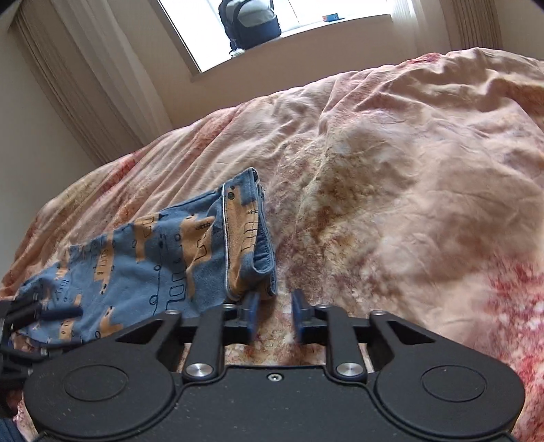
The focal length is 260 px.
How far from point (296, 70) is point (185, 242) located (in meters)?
1.47

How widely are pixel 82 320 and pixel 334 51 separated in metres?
1.59

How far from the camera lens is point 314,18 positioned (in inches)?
53.71

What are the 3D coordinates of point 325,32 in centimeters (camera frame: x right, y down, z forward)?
(29.9, -107.7, 114.7)

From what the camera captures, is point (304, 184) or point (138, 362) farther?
point (304, 184)

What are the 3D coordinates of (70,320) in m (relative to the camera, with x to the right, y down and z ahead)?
(-0.275, 0.130, 0.250)

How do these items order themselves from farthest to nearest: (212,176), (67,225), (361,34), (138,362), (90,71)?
1. (90,71)
2. (361,34)
3. (67,225)
4. (212,176)
5. (138,362)

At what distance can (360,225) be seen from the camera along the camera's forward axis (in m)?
0.18

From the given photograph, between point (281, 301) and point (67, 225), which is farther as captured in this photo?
point (67, 225)

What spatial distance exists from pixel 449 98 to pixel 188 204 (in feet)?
1.08

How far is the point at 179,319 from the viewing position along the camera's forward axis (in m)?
0.08

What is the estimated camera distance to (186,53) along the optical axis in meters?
1.36

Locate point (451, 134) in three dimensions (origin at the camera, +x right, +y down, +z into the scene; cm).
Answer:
(15.9, -8.0, 18.0)

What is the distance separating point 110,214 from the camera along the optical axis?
1.345ft

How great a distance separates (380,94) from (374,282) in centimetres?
21.9

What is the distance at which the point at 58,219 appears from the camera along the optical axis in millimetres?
543

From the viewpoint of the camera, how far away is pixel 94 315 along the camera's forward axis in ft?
0.82

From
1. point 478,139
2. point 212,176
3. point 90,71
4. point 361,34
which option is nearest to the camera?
point 478,139

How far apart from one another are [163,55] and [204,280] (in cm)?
178.7

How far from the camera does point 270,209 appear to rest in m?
0.24

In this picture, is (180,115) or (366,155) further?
(180,115)

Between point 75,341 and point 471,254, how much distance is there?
41.1cm

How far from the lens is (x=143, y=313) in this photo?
0.22 m
